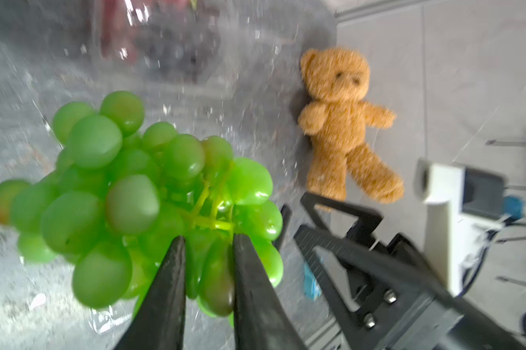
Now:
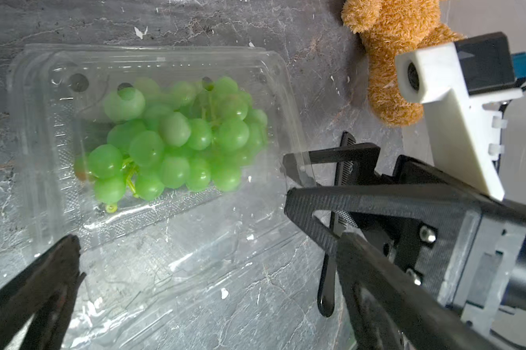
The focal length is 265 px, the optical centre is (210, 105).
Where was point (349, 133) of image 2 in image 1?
[288, 206]
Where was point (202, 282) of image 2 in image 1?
hidden
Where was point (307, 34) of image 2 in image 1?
[272, 127]
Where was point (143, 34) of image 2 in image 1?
[167, 111]
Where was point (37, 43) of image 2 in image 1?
hidden
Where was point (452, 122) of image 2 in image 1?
moved
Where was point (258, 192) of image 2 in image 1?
hidden
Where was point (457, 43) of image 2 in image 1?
moved
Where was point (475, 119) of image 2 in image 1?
moved
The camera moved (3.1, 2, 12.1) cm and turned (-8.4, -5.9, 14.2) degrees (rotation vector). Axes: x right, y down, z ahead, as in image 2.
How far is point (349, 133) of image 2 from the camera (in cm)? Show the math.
In image 1: (288, 206)
Lens distortion: small, but non-square pixels can throw off triangulation
Estimated depth ≈ 38.2 cm
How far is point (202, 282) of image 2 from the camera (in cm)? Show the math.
In image 1: hidden, so can't triangulate
Estimated depth ≈ 22.4 cm
